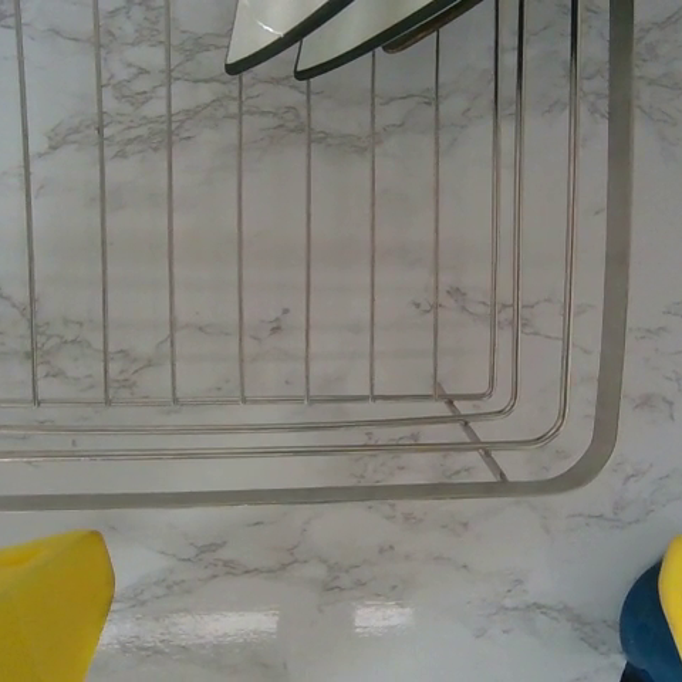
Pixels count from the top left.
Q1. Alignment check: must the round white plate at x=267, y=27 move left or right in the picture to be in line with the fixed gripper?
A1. right

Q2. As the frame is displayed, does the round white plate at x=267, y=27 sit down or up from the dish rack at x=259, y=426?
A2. up

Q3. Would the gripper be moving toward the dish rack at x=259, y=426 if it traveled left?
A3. yes

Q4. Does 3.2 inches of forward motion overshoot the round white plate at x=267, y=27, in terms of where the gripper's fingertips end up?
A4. no

